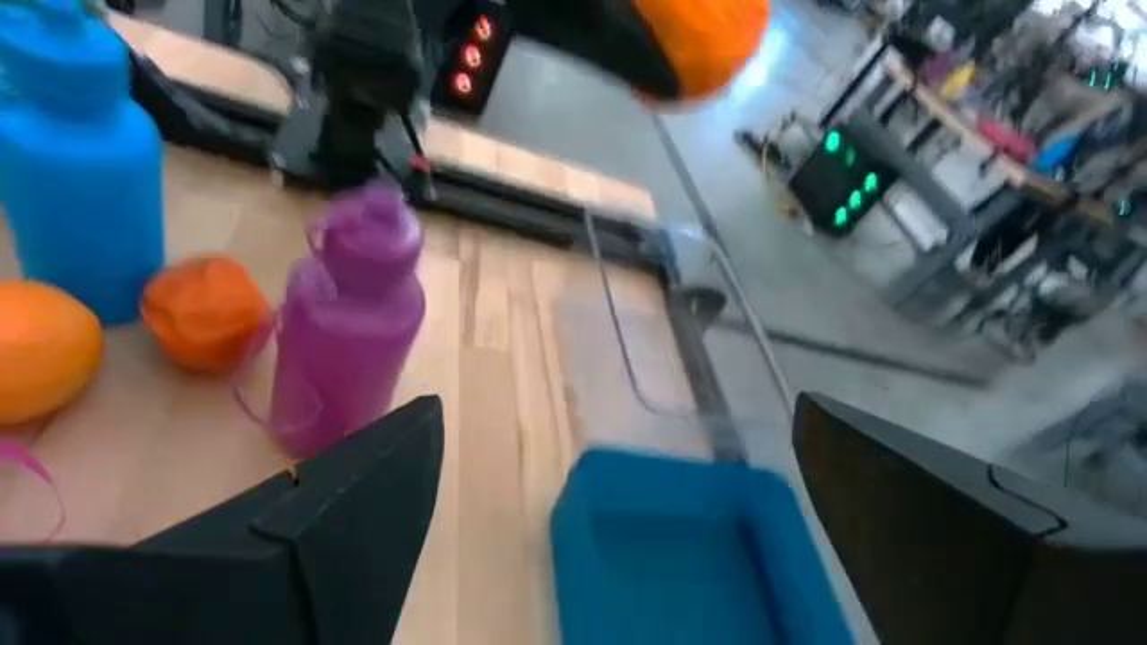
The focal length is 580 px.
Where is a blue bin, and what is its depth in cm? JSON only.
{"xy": [687, 558], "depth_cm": 44.3}
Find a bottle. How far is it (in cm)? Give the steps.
Location: (352, 312)
Opposite edges: (285, 298), (410, 347)
Span in the image = √((410 − 285)² + (347 − 298)²) = 134 px
Actual span ≈ 6.6 cm
Distance = focal length × actual span ÷ span in the image = 580 × 6.6 ÷ 134 = 28.6 cm
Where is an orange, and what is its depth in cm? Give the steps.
Location: (49, 328)
Opposite edges: (51, 287), (51, 411)
Span in the image = 411 − 287 = 124 px
Actual span ≈ 6.6 cm
Distance = focal length × actual span ÷ span in the image = 580 × 6.6 ÷ 124 = 30.9 cm
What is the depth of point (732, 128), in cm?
381.3
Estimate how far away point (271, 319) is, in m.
0.38
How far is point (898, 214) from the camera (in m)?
3.34
